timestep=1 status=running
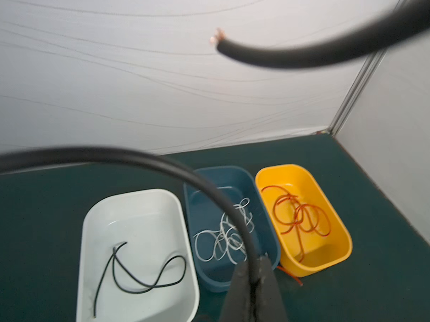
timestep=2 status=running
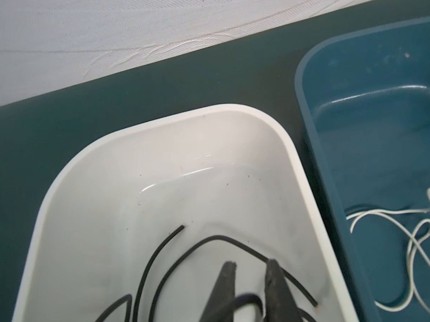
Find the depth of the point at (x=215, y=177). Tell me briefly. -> Maybe 21.0 cm.
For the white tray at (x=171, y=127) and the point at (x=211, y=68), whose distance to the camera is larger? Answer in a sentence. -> The point at (x=211, y=68) is more distant.
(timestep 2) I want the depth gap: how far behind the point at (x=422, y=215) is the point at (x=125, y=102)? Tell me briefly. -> 13.1 cm.
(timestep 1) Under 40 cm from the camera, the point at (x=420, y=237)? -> no
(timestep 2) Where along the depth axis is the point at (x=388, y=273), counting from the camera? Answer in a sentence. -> The camera is 15.3 cm from the point at (x=388, y=273).
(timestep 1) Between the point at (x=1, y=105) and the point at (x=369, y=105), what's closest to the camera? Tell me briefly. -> the point at (x=1, y=105)
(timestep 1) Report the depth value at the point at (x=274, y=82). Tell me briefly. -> Around 64.3 cm.
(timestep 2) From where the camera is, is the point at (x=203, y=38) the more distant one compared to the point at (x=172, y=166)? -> yes
